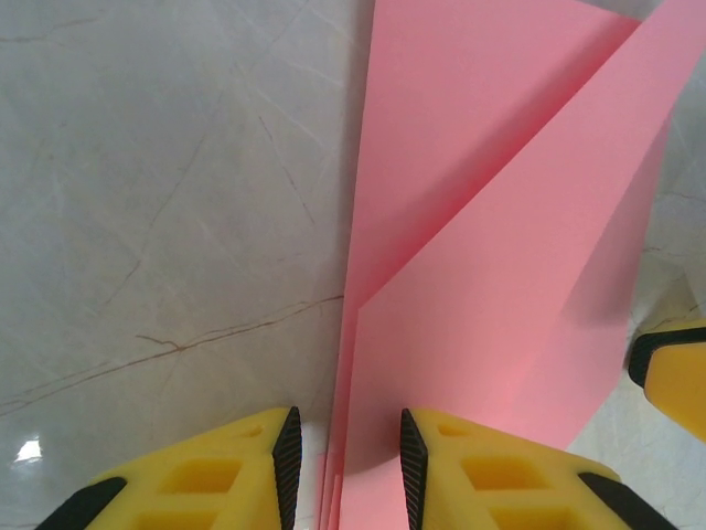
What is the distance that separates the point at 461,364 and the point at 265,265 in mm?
55

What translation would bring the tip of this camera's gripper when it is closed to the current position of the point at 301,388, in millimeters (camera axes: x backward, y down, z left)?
(0, -9, 10)

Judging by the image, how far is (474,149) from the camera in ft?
0.312

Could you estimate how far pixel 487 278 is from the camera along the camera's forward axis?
10.4 cm

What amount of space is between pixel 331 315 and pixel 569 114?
0.247 feet

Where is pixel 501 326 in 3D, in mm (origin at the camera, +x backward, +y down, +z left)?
(-110, 15, -39)

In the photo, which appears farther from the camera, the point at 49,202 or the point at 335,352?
the point at 335,352

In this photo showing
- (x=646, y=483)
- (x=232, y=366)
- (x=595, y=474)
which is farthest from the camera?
(x=646, y=483)

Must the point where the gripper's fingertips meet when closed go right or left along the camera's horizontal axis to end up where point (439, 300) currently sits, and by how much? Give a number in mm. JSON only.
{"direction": "right", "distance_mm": 21}

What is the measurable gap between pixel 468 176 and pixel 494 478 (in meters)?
0.060

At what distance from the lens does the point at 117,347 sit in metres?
0.076

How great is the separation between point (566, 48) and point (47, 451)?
5.29 inches

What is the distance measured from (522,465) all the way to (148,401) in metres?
0.066

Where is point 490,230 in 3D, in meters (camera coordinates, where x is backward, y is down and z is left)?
(-0.102, -0.008, -0.034)

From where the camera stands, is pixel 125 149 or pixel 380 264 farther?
pixel 380 264

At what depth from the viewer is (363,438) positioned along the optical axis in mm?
100

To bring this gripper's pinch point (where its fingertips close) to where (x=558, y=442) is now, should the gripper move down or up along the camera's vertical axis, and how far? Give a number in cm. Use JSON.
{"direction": "down", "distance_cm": 1.9}

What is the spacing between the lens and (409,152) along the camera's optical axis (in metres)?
0.089

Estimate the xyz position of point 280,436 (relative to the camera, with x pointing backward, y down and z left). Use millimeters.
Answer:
(-75, 30, 12)

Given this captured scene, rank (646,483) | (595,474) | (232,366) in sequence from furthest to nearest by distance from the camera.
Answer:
(646,483)
(232,366)
(595,474)

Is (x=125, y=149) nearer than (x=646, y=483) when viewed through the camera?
Yes

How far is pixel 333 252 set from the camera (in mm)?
88

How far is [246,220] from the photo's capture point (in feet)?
0.262

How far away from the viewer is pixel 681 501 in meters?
0.175

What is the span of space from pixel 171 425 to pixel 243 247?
0.037 meters

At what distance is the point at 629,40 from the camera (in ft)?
0.349

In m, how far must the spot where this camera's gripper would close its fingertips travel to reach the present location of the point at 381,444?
0.014
